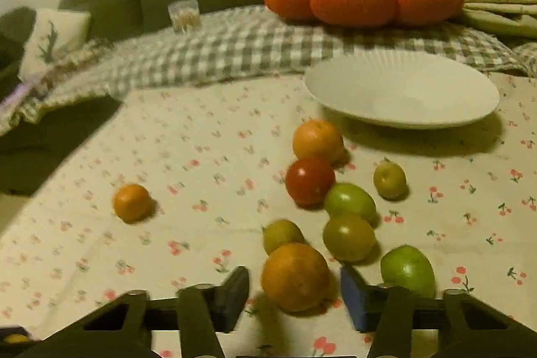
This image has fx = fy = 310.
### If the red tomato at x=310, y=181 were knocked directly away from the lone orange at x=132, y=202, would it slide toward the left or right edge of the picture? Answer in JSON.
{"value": "right"}

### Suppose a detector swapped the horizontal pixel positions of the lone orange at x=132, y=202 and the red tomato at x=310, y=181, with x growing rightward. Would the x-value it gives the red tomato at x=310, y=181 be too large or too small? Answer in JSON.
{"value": "too small"}

